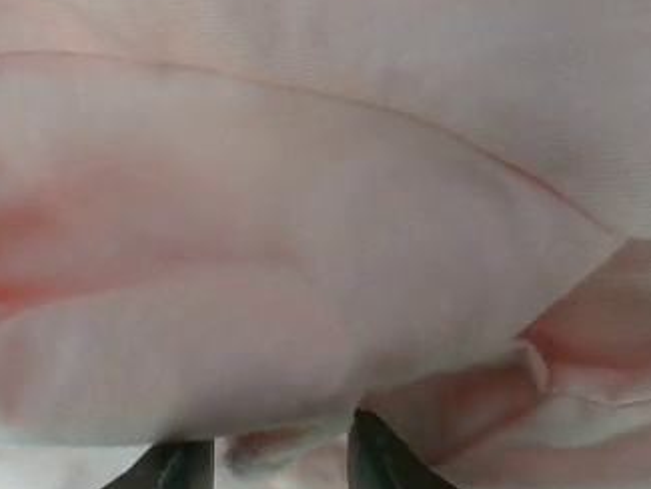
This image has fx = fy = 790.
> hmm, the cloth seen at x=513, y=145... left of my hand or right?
Right
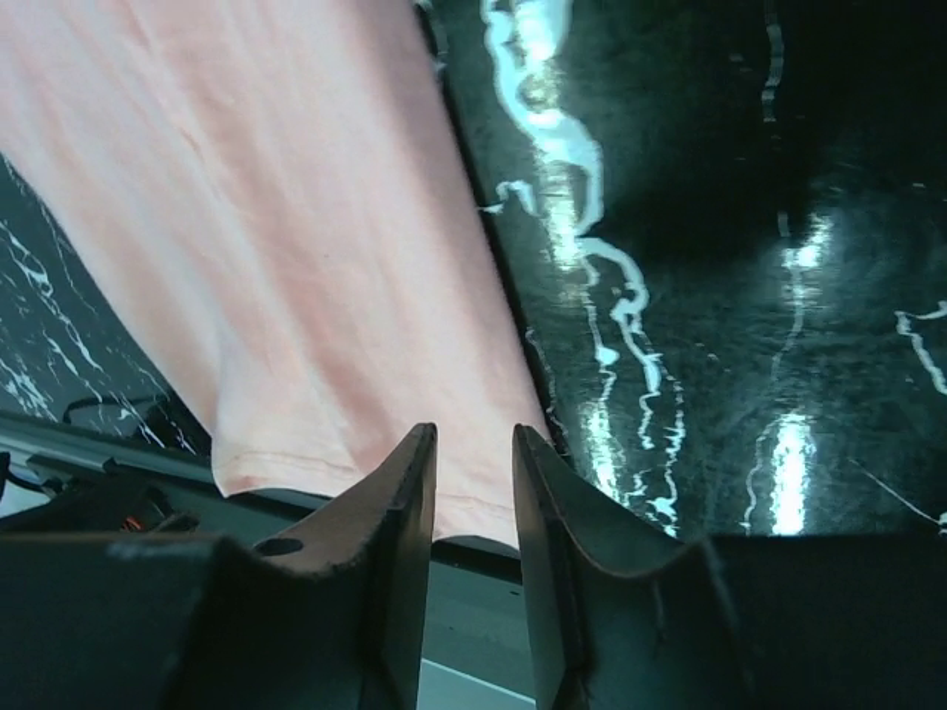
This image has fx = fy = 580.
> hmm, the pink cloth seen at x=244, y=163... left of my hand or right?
Left
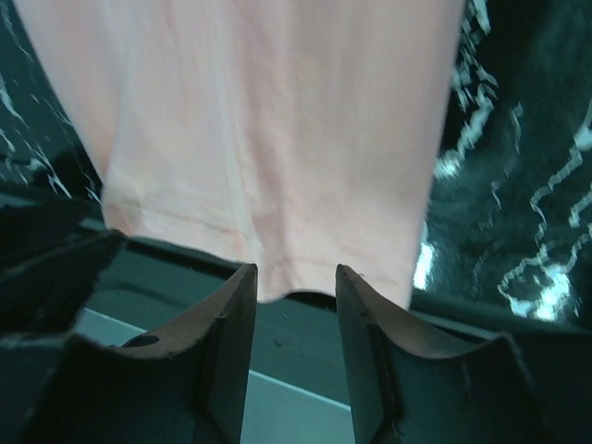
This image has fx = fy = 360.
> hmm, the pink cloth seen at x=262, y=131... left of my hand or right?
Left
